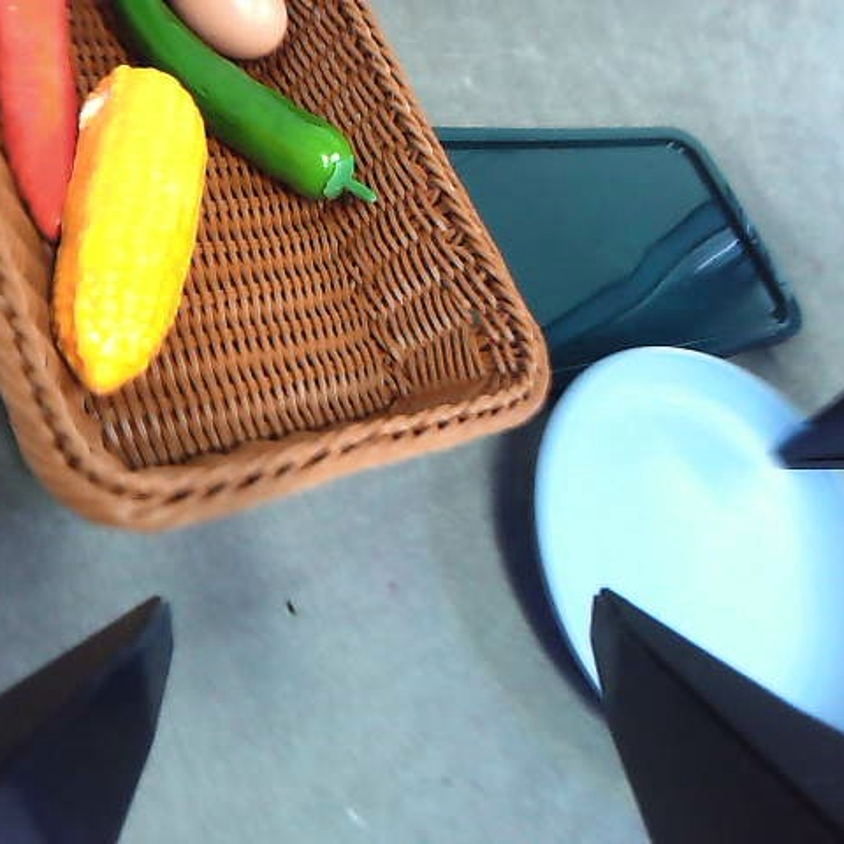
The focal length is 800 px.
1. Tell me whether the basket @ (x=336, y=334) is left or right of the end effector.
Left
2. After a 52 centimeters push forward along its pointing axis, is the end effector still shy of the basket @ (x=336, y=334)?
No
